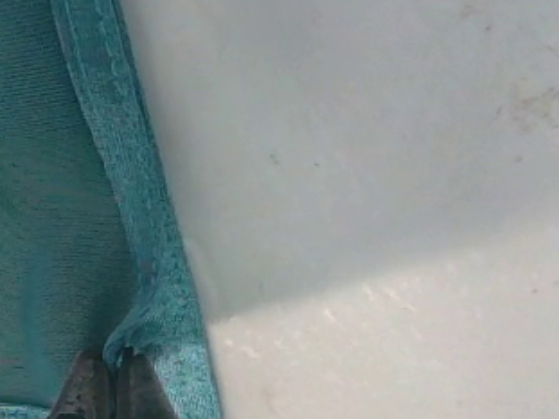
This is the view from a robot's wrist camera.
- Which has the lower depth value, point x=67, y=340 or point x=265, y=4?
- Point x=265, y=4.
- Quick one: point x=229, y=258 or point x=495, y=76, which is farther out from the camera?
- Point x=229, y=258.
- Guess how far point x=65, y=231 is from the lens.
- 0.135 m.
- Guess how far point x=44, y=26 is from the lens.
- 0.114 m.
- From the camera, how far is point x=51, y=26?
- 0.114 m.
